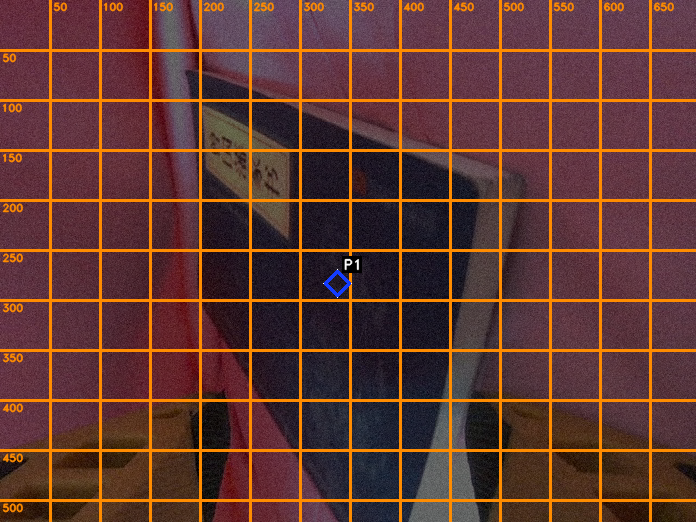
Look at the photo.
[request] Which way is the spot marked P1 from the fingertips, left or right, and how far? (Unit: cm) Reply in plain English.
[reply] Maybe 0.4 cm left.
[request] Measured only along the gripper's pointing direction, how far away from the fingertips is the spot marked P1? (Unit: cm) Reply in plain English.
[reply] 2.3 cm in the pointing direction.
